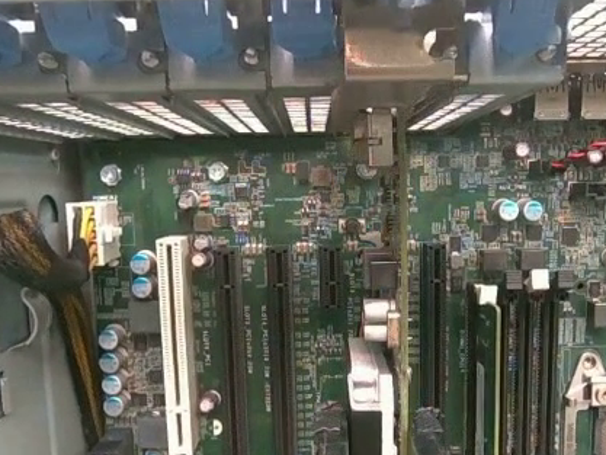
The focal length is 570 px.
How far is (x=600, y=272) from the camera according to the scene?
0.228 metres

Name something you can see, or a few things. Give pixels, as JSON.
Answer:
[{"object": "gpu", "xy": [371, 409]}]

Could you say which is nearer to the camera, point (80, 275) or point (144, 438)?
point (80, 275)

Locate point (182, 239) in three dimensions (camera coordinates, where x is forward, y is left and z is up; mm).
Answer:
(221, 46, -5)

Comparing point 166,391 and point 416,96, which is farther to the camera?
point 166,391

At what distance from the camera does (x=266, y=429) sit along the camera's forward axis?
0.237 m

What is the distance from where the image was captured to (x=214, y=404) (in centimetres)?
22.8

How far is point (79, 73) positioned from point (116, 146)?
11.4 centimetres

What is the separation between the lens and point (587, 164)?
22.0cm

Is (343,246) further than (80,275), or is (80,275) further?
(343,246)

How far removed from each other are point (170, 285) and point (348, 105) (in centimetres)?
10.9

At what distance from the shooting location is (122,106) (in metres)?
0.144

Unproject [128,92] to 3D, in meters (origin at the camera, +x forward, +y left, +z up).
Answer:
(0.122, 0.036, 0.028)

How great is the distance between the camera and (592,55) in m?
0.185

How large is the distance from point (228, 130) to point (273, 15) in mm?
101

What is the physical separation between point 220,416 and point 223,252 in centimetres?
7.0

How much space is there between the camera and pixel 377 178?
22.9cm

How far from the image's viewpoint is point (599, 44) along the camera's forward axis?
17.1 centimetres
